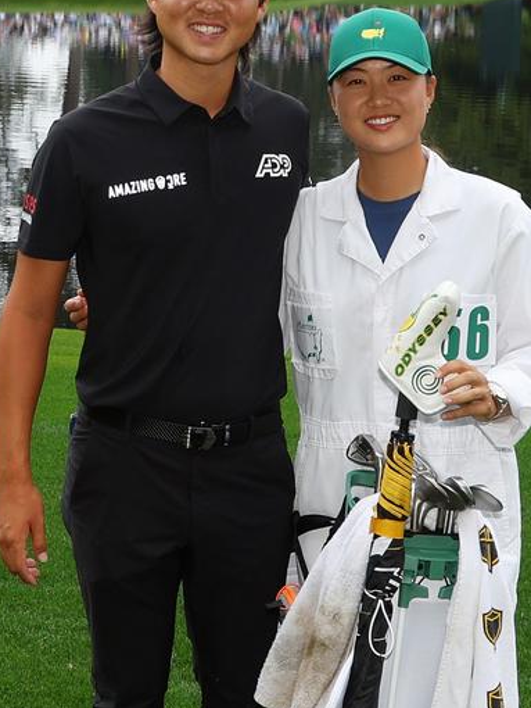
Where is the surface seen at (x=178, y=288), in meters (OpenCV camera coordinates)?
(-0.18, -0.13, 3.42)

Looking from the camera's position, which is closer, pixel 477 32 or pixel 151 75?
pixel 151 75

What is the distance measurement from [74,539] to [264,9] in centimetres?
122

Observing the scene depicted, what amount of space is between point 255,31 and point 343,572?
4.06 feet

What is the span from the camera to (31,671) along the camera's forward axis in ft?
17.2

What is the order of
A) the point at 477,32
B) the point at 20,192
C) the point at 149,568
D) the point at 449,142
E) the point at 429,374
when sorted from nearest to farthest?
the point at 429,374
the point at 149,568
the point at 20,192
the point at 449,142
the point at 477,32

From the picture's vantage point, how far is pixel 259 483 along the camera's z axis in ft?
11.6

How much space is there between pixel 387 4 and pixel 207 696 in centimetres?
4084

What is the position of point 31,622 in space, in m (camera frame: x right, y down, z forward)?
(-0.78, 0.89, 5.65)

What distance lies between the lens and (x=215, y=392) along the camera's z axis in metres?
3.46

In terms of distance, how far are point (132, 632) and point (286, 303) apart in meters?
0.77

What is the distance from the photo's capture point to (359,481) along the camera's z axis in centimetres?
330

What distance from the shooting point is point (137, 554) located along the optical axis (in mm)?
3515

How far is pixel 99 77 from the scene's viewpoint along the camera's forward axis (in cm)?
2945

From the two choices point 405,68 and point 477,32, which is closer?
point 405,68

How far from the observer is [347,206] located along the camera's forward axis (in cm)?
342

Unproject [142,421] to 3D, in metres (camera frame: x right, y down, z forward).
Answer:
(-0.25, 0.14, 3.50)

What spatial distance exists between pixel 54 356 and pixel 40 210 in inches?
285

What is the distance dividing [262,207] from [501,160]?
2019 cm

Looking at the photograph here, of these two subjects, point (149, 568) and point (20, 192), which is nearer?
point (149, 568)

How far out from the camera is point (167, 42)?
141 inches

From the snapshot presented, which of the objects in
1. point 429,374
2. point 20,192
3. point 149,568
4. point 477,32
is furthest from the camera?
point 477,32

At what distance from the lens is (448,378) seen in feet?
9.81
